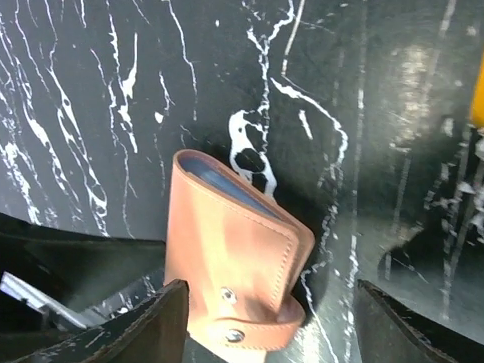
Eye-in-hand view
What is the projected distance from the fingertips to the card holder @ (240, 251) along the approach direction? Approx. 2 cm.
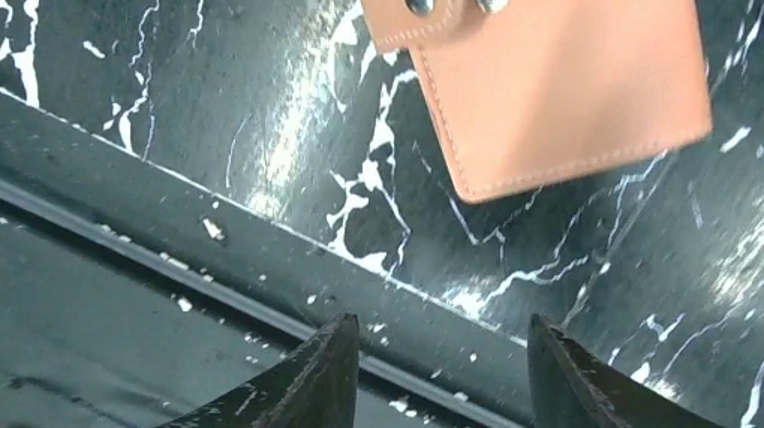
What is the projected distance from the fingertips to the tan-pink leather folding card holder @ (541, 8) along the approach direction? Approx. 6 cm.
